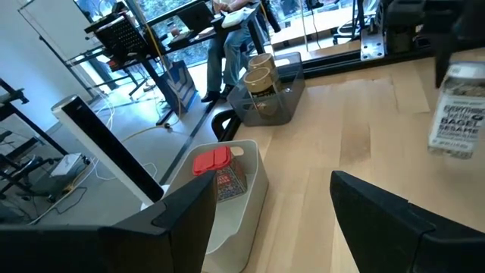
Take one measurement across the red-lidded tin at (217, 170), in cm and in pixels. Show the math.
Real span ~ 9.1 cm
Edge pixels: (209, 151), (229, 198)
Span in pixels = sqrt((229 - 209)**2 + (198 - 151)**2) = 51 px
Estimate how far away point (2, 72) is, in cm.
317.9
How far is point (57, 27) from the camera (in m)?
3.47
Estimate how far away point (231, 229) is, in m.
0.39
